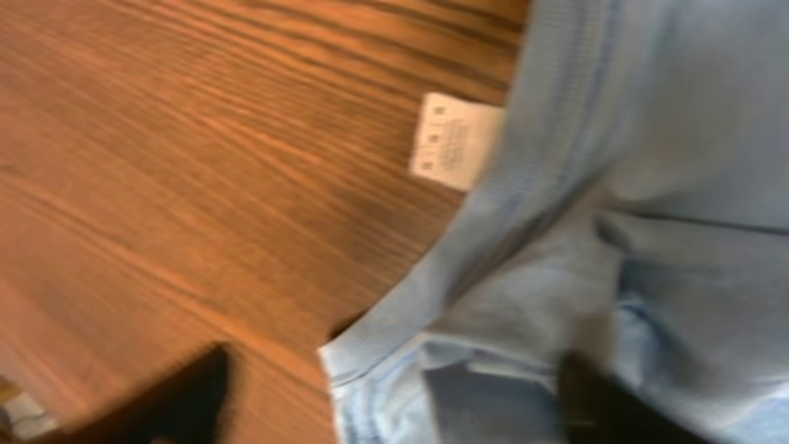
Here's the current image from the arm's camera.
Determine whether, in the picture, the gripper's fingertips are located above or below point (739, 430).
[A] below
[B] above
B
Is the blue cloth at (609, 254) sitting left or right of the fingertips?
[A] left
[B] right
B
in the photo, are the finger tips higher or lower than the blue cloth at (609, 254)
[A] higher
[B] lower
B
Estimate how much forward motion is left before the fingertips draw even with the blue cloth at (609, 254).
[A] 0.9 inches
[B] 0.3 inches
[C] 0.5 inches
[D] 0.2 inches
A
